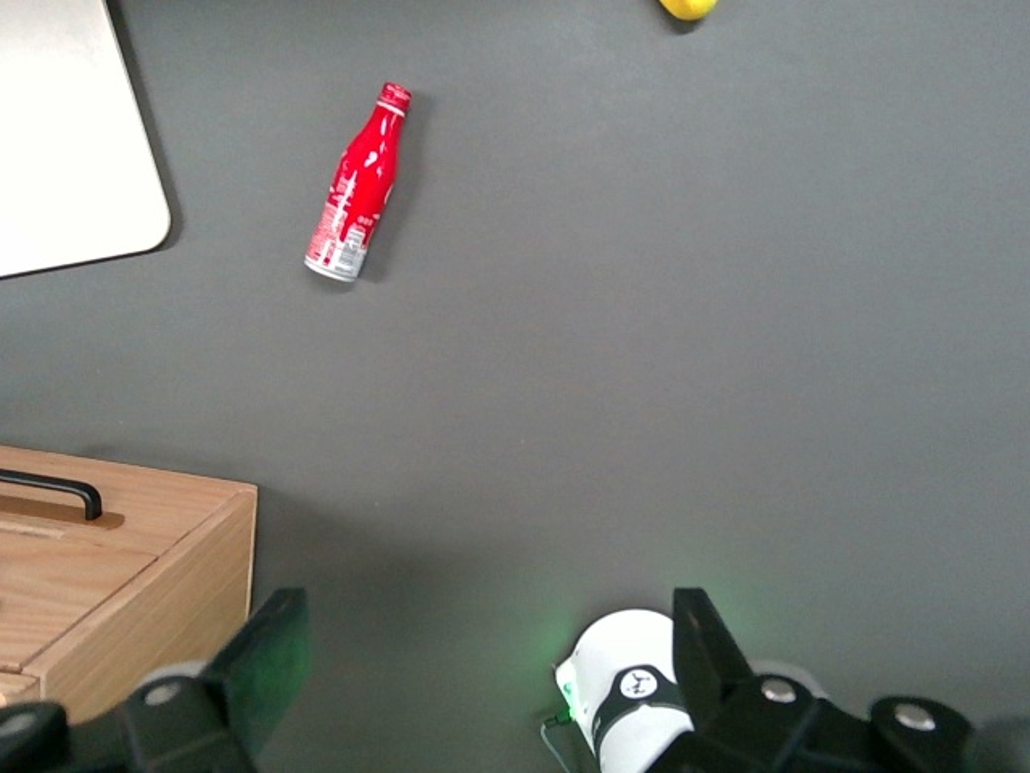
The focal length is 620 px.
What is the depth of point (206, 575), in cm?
58.9
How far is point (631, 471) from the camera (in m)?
0.69
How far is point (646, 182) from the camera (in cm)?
62.4
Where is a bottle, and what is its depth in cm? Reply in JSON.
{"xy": [362, 184], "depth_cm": 58.5}
